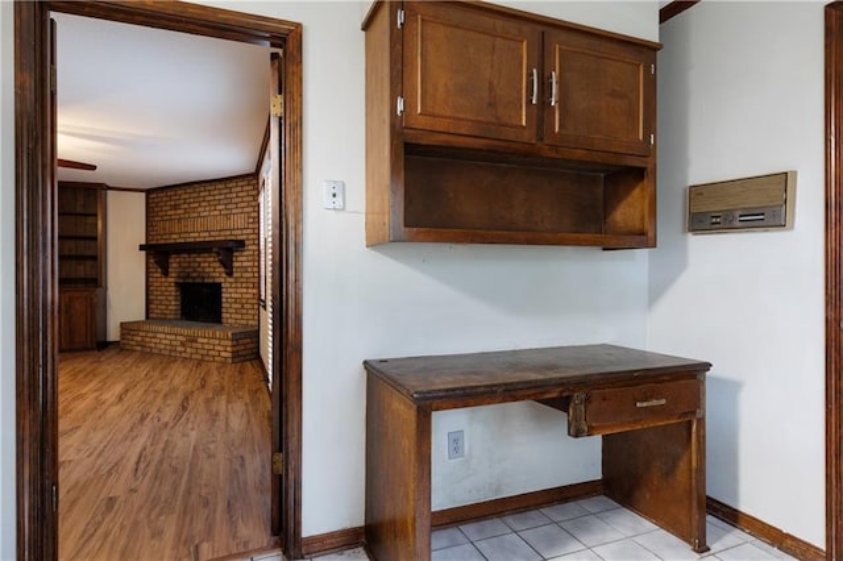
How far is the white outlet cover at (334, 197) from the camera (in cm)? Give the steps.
Edges: (334, 180), (334, 210)
Physical size ~ 11.9 cm
Apparent size = 210 - 180 = 30 px
Focal length ~ 490 px
Depth = focal length * physical size / apparent size = 490 * 11.9 / 30 = 194.4 cm
